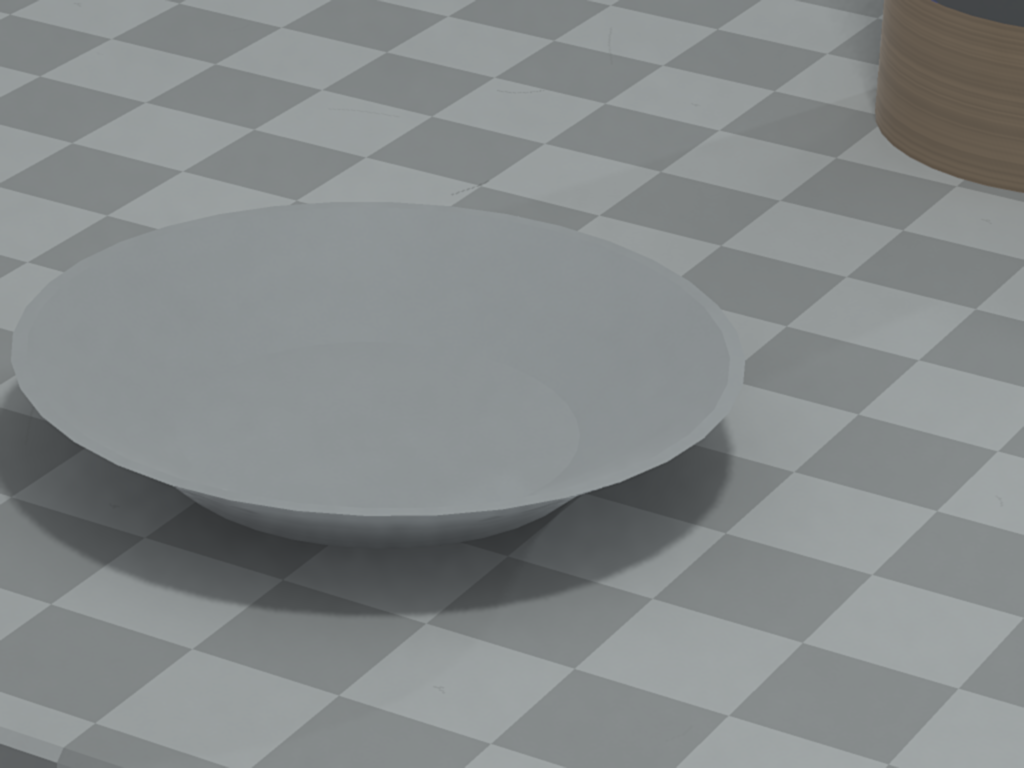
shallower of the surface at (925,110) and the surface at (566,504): the surface at (566,504)
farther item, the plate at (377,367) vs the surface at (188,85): the surface at (188,85)
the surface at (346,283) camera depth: 32.2 inches
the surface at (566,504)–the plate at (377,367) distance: 2.5 inches
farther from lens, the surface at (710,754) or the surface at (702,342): the surface at (702,342)
